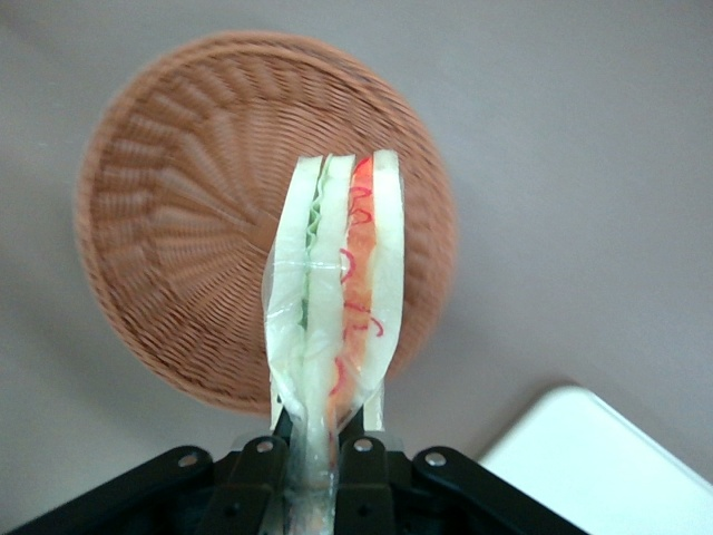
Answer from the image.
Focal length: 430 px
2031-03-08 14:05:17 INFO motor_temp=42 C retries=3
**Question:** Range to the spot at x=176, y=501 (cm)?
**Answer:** 10.1 centimeters

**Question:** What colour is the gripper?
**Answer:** The gripper is black.

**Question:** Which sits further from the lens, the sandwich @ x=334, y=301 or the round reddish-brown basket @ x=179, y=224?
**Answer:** The round reddish-brown basket

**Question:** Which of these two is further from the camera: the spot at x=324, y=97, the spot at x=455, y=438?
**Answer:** The spot at x=455, y=438

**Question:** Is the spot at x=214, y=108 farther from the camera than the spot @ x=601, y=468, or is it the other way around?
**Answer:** The spot @ x=601, y=468

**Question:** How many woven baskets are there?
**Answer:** One basket.

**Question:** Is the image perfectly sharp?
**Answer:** No, slightly blurry.

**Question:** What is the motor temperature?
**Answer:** The logged motor temperature is 42 C.

